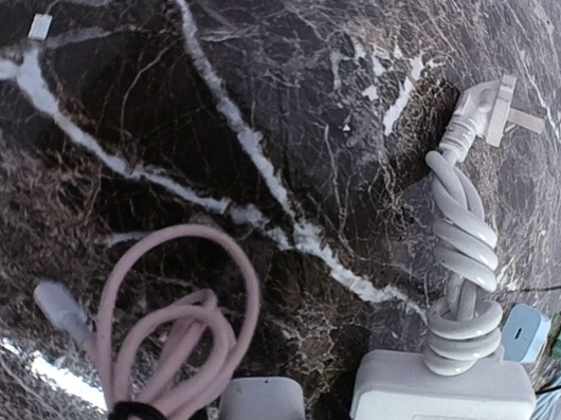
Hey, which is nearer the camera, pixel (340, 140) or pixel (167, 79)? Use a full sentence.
Checking pixel (340, 140) against pixel (167, 79), the one with less depth is pixel (167, 79).
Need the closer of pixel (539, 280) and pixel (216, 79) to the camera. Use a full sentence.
Comparing pixel (539, 280) and pixel (216, 79), the smaller distance from the camera belongs to pixel (216, 79).
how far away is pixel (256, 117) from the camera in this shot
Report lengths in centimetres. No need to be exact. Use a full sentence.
Along the camera's viewing axis, pixel (256, 117) is 11 cm out.
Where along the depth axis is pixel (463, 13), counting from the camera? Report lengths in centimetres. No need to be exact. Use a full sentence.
The picture puts pixel (463, 13) at a depth of 15 cm.
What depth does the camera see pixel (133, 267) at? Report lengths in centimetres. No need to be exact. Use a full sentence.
Judging by eye, pixel (133, 267) is 10 cm from the camera.
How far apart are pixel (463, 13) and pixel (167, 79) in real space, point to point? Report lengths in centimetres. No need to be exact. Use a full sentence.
The distance of pixel (463, 13) from pixel (167, 79) is about 15 cm.
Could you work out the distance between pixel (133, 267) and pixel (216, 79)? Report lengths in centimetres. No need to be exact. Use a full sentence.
The straight-line distance between pixel (133, 267) and pixel (216, 79) is 6 cm.
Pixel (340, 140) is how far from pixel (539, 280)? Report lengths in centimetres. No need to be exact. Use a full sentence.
Between pixel (539, 280) and pixel (340, 140), the distance is 25 cm.
